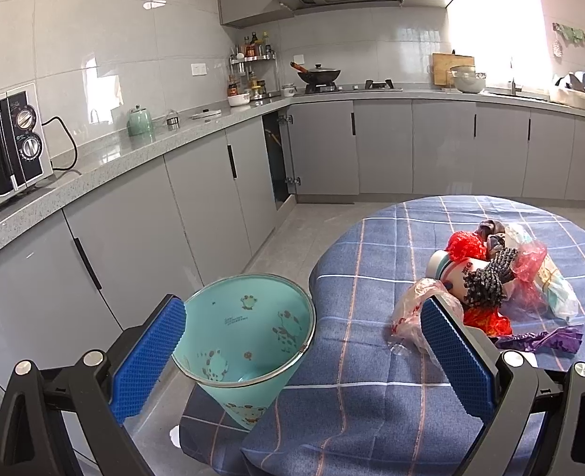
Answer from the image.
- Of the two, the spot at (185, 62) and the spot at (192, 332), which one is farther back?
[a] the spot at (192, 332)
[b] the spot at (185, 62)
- [b] the spot at (185, 62)
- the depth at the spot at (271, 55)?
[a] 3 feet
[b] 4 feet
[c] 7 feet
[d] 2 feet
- [c] 7 feet
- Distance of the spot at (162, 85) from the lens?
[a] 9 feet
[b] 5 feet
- [b] 5 feet
